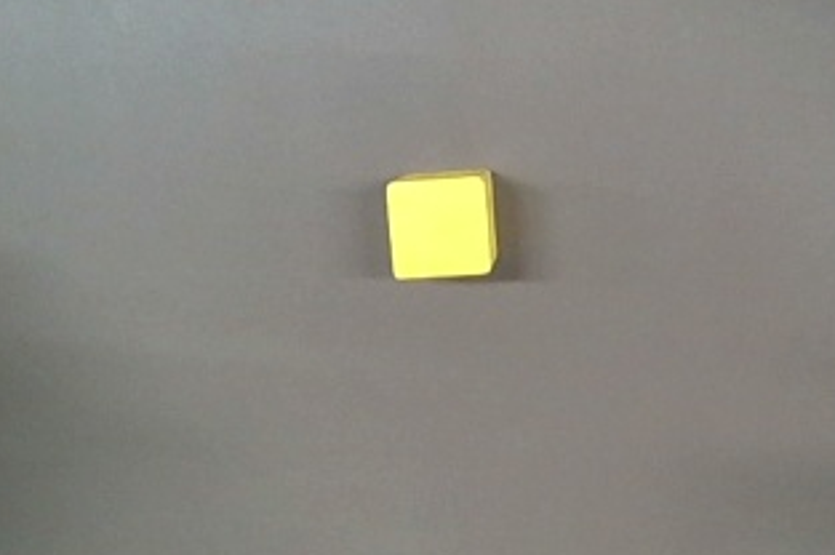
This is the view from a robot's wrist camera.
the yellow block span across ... 52 mm
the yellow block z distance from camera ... 517 mm
